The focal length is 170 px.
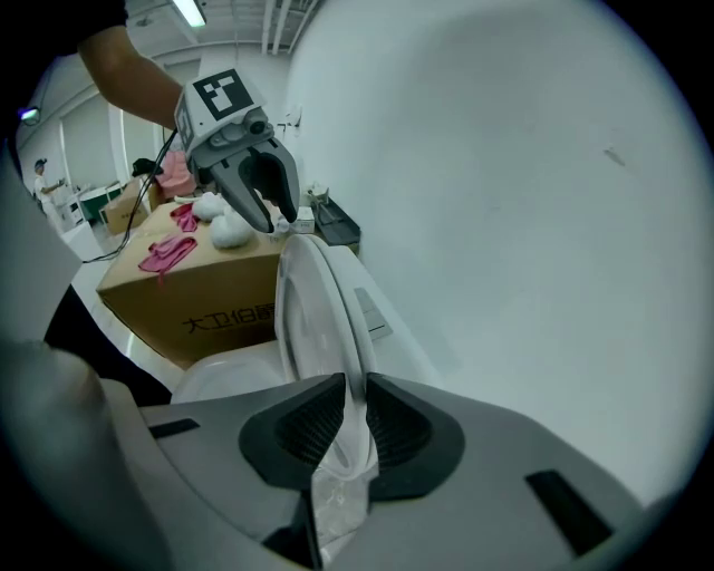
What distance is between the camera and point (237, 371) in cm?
42.2

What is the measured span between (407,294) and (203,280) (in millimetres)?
526

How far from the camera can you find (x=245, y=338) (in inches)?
22.54

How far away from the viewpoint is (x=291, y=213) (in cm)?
19.7

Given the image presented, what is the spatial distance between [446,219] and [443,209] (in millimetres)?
19

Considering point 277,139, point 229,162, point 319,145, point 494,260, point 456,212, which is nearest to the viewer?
point 229,162

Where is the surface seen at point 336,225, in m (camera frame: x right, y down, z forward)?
(-0.068, -0.201, 0.528)

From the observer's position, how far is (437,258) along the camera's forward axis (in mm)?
292

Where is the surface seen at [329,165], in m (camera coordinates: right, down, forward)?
(-0.120, -0.531, 0.635)

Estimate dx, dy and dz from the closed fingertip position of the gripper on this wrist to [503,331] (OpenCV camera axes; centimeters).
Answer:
(22.8, 1.4, 9.5)

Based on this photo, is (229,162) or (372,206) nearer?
(229,162)

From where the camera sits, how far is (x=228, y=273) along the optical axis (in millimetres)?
383

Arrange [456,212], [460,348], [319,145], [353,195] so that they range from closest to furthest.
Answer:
[456,212] → [460,348] → [353,195] → [319,145]

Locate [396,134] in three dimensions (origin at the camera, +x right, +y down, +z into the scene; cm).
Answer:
(8.9, -34.8, 29.9)

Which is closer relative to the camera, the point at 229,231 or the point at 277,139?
the point at 277,139

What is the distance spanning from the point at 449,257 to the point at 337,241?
0.323m

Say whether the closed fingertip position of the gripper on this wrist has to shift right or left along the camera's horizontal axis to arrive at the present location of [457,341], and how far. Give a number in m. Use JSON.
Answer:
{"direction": "right", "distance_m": 0.194}

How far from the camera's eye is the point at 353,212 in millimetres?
531

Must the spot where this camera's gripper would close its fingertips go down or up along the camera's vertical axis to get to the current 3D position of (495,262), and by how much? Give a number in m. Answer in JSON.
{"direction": "up", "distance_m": 0.089}

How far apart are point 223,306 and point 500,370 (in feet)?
2.250

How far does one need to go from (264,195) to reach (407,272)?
31.3 cm

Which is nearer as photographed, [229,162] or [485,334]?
[229,162]

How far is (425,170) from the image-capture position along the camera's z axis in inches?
10.58

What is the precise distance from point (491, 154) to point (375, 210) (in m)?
0.304

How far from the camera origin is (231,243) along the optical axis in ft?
1.275

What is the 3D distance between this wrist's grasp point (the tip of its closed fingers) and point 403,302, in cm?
31.4

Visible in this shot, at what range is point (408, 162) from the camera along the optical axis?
296mm
